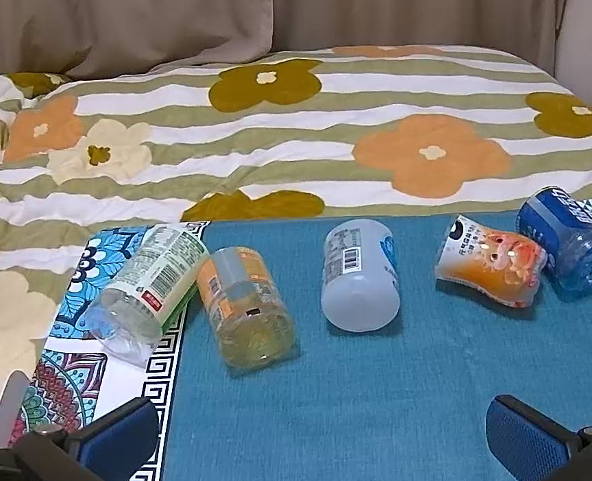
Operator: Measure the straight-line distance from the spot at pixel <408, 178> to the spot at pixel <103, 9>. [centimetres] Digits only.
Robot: 105.2
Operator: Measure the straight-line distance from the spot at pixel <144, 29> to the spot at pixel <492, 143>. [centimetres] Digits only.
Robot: 102.4
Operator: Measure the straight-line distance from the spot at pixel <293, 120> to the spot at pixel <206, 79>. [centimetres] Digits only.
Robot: 31.2
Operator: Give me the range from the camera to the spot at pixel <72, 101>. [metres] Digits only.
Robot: 1.205
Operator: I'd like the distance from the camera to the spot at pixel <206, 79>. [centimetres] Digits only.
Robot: 121.3
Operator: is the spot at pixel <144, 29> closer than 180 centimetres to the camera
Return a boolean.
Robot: true
